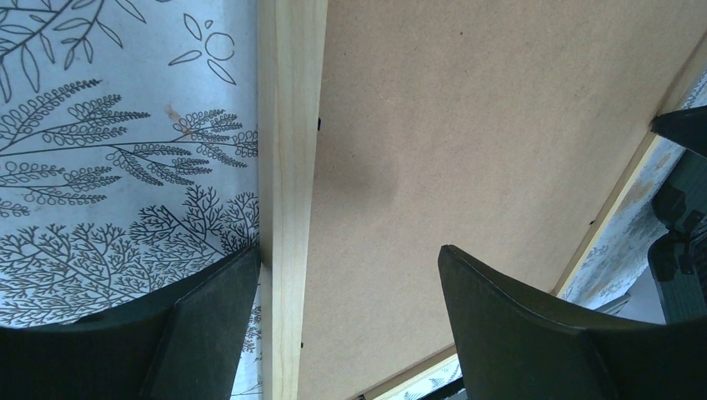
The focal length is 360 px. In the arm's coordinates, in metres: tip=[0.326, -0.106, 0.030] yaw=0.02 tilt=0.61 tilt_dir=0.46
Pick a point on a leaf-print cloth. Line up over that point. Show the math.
Leaf-print cloth: at (128, 96)
Going straight down, the gripper lands at: (331, 227)
Error right in the image: about -0.059 m
Error up in the image: about 0.069 m
Image right, in the arm's axes = (cos(yaw), sin(yaw)) = (cos(0.02), sin(0.02)) = (1.000, 0.020)
Image up, in the arm's axes = (-sin(yaw), cos(yaw)) = (-0.020, 1.000)
Move = error right * image right + error up * image up = -0.059 * (1.000, 0.020) + 0.069 * (-0.020, 1.000) = (-0.060, 0.068) m
Target = tip + move = (0.326, -0.106) + (-0.060, 0.068) = (0.266, -0.038) m
Distance to move = sqrt((-0.060)^2 + 0.068^2) = 0.091 m
Lined up before moving (within 0.02 m)? 0.091 >= 0.02, so no
